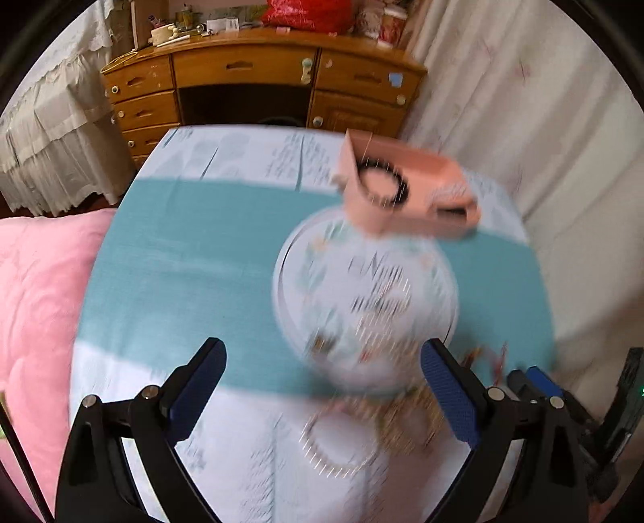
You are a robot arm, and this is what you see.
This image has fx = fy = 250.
Locate the pink box with one point. -> 418,200
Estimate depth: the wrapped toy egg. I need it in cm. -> not in view
How far is pixel 306,279 from where the picture was taken, in cm? -> 24.0 cm
distance camera pixel 298,91
I need it in cm. -> 67.2 cm
Do you have the teal-and-white printed cloth in sight? Write 1 for yes and 0 for no. -> 1
